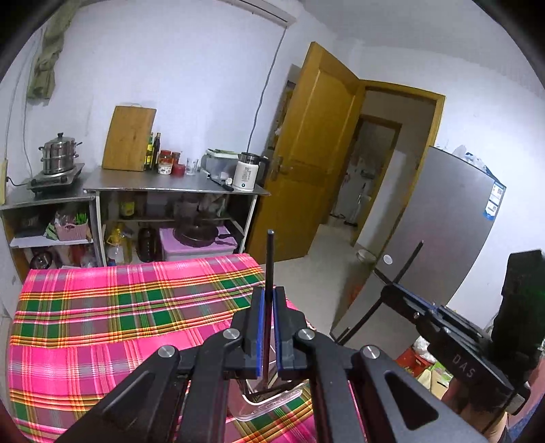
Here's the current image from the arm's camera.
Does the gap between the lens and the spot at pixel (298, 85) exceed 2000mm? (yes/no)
No.
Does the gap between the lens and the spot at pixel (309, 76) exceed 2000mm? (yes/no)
No.
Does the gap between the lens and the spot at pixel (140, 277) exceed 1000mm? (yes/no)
No.
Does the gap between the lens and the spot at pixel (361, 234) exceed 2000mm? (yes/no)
Yes.
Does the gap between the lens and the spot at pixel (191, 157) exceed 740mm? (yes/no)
Yes.
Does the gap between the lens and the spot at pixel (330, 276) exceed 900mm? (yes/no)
Yes.
